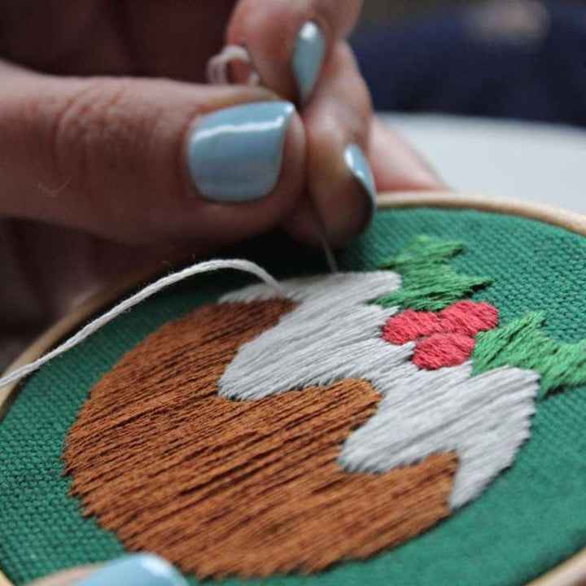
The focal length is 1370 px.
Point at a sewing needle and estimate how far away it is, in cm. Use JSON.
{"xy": [323, 237], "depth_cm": 17.4}
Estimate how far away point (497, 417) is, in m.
0.147
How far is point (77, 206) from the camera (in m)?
0.175
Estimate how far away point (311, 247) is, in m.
0.180
